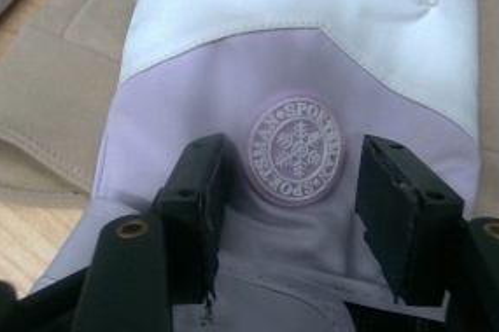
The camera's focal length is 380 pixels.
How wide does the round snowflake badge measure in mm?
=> Roughly 23mm
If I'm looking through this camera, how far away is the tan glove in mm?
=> Roughly 136mm
